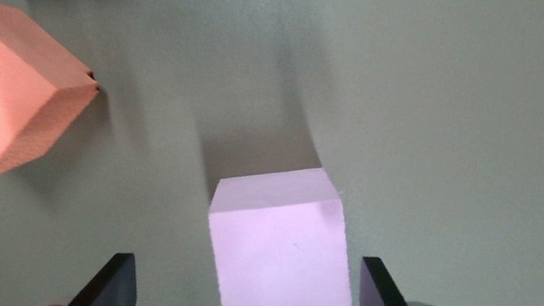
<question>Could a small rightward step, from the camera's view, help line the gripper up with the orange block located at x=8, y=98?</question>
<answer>no</answer>
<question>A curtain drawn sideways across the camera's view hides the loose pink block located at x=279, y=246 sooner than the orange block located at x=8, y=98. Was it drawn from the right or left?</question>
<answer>right</answer>
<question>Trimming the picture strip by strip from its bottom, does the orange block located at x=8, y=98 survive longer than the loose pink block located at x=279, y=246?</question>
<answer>yes</answer>
